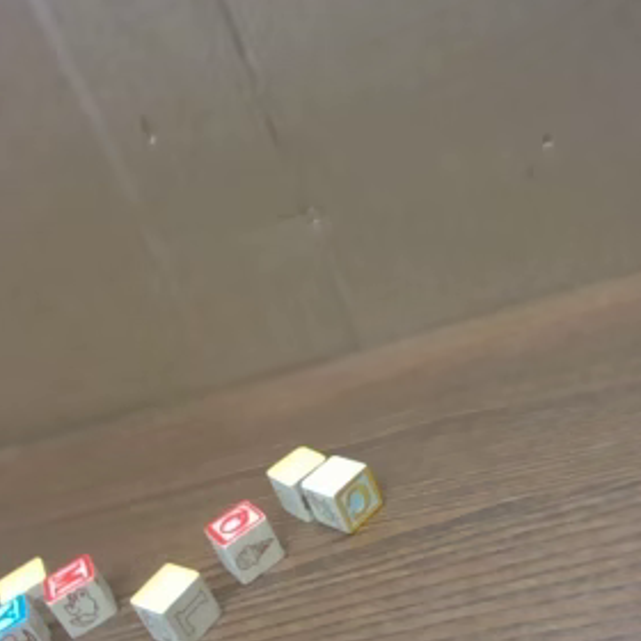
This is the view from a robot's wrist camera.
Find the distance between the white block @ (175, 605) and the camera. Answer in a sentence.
In this image, the depth of the white block @ (175, 605) is roughly 38.8 centimetres.

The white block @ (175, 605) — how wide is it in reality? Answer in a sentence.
From the image, the width of the white block @ (175, 605) is estimated at 4.1 centimetres.

